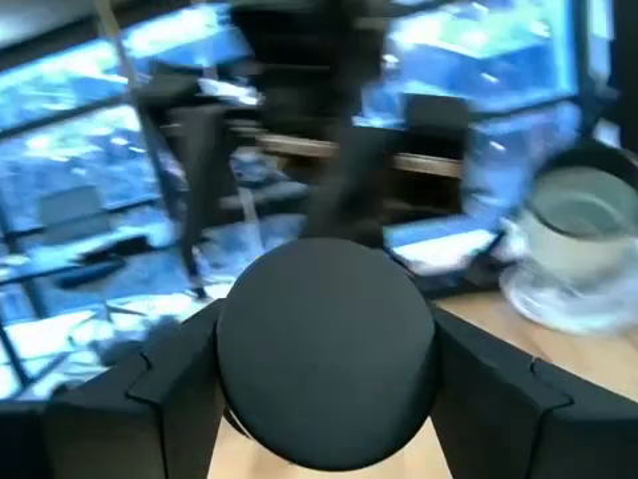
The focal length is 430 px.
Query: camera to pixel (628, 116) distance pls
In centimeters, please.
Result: ~55.0 cm
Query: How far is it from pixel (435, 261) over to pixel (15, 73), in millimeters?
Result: ~3838 mm
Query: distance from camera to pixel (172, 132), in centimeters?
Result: ~23.4 cm
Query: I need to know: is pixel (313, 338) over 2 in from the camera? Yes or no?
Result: yes
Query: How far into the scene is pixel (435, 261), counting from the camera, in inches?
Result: ~29.0 in
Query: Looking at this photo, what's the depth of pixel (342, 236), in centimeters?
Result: ~20.8 cm
